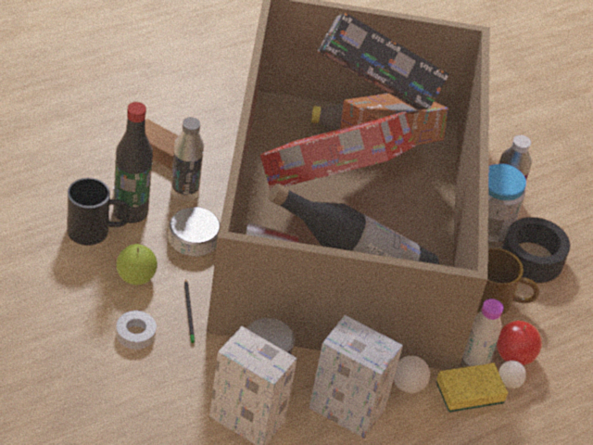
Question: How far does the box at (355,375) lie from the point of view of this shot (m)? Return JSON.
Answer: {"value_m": 2.12}

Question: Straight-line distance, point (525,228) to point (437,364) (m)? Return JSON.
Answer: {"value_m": 0.33}

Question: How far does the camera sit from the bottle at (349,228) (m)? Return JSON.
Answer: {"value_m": 2.29}

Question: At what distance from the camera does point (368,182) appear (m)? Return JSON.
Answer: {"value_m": 2.58}

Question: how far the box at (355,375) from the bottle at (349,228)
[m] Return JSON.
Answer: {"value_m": 0.27}

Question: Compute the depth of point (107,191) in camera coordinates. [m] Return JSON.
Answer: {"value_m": 2.37}

